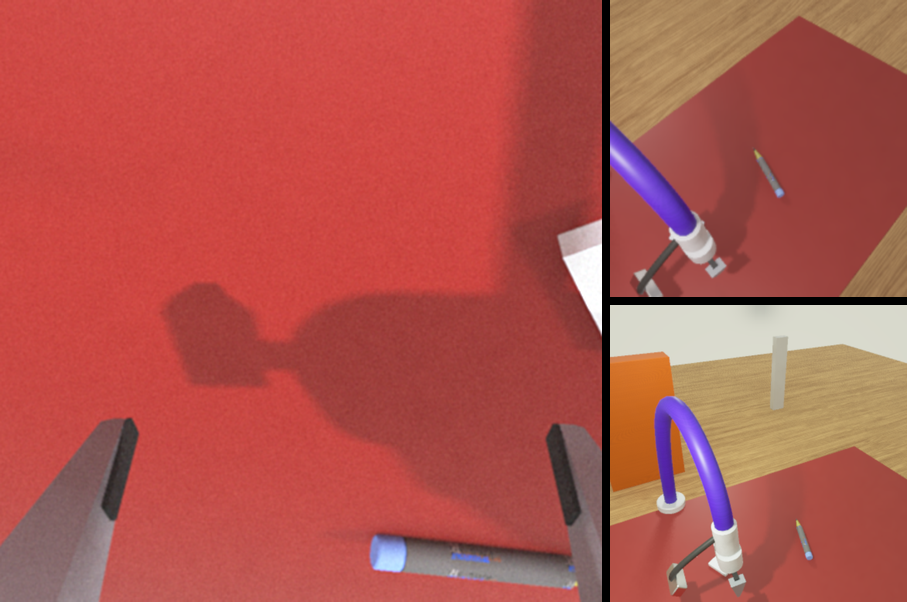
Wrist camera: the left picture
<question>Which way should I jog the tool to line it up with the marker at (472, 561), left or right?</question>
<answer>Right</answer>
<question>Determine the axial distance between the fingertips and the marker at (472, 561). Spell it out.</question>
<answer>Five centimetres</answer>
